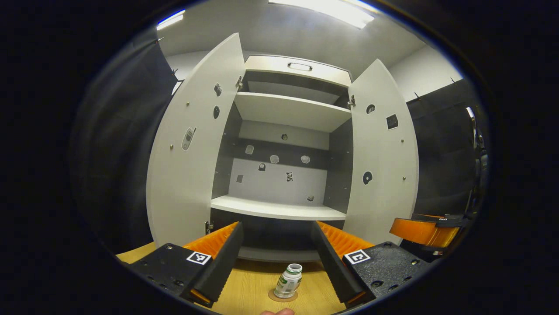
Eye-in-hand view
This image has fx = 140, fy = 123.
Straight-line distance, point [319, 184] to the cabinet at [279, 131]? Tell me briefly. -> It comes to 36.7 cm.
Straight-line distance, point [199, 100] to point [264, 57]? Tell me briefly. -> It comes to 47.6 cm.
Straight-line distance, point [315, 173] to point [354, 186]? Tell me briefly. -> It comes to 28.3 cm.
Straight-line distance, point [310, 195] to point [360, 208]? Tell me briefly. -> It comes to 34.3 cm.
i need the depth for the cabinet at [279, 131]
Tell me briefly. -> Around 68.7 cm.
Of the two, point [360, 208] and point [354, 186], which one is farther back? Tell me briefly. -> Point [354, 186] is farther.
